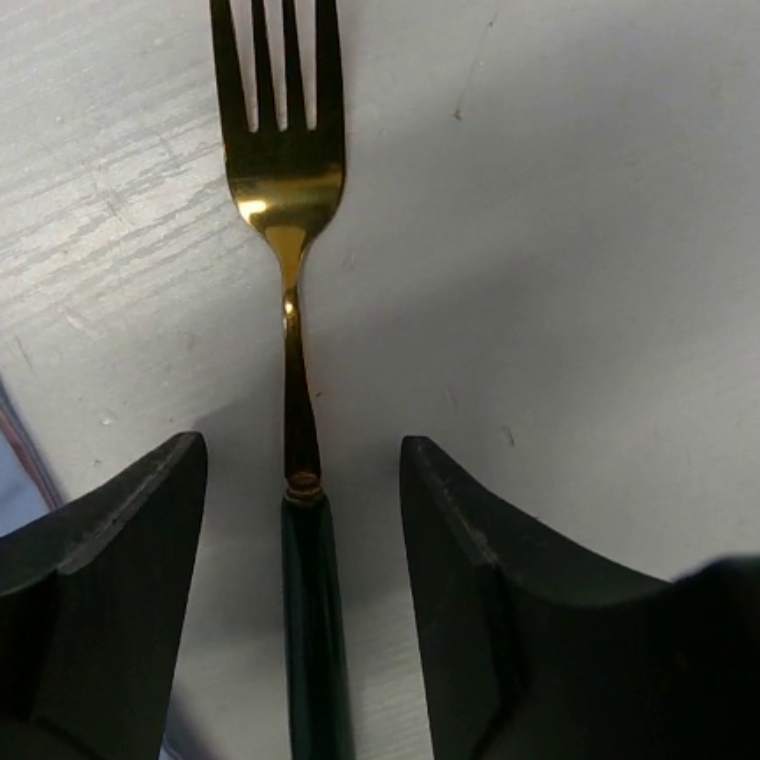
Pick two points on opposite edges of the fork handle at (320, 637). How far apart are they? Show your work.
Physical span: about 1.3 cm
Endpoints: (285, 641), (341, 636)
Apparent span = sqrt((341 - 285)^2 + (641 - 636)^2) = 56 px
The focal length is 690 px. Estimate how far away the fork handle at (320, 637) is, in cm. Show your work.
Depth = focal length * physical span / apparent span = 690 * 1.3 / 56 = 16.0 cm
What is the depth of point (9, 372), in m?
0.14
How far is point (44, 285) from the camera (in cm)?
14.0
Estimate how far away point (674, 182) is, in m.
0.14
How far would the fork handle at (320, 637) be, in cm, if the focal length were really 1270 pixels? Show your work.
Depth = focal length * physical span / apparent span = 1270 * 1.3 / 56 = 29.5 cm
